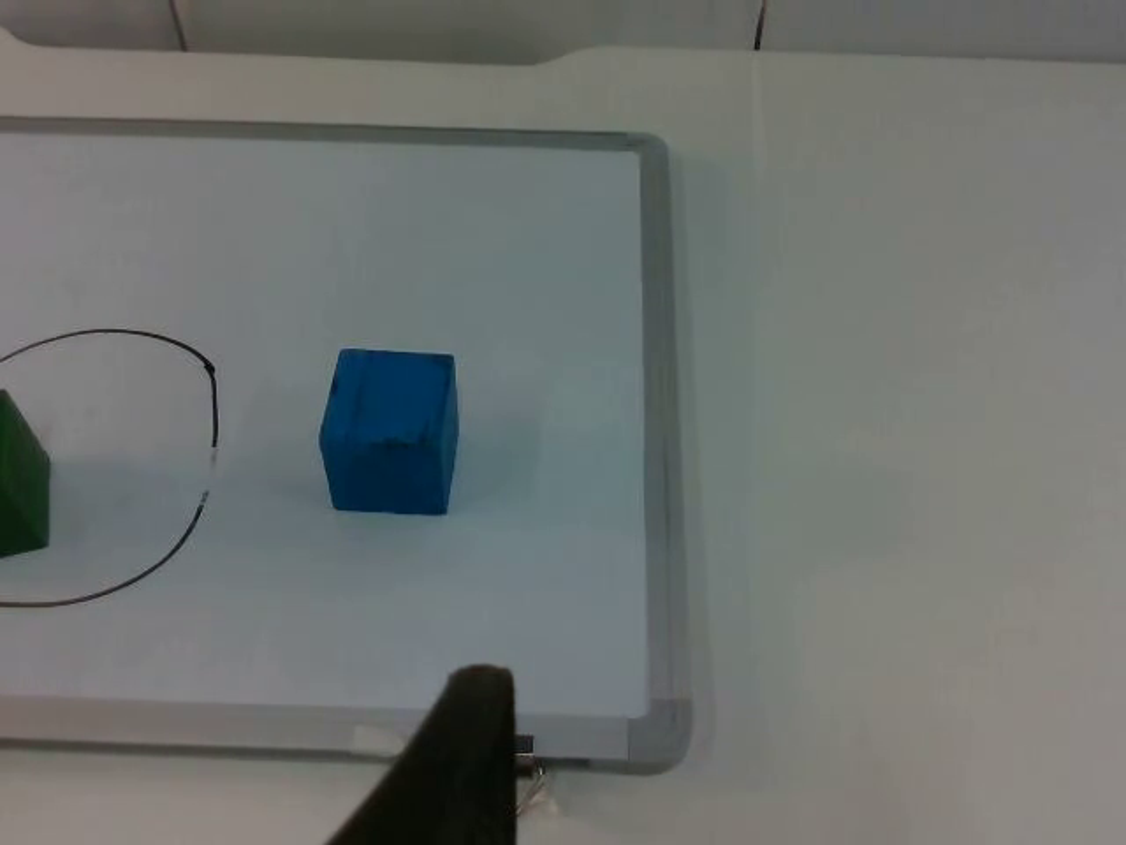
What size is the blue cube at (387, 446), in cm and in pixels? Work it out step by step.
True size ≈ 6.9 cm
Opposite edges: (384, 511), (393, 351)
Size in the image = √((393 − 384)² + (511 − 351)²) = 160 px
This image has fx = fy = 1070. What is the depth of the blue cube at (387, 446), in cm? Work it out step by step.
Distance from the camera = focal length × true size / size in the image = 1070 × 6.9 / 160 = 46.1 cm
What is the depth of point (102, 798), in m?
0.39
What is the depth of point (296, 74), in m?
0.70
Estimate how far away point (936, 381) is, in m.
0.52
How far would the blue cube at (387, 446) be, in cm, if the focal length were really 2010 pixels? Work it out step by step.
Distance from the camera = focal length × true size / size in the image = 2010 × 6.9 / 160 = 86.7 cm
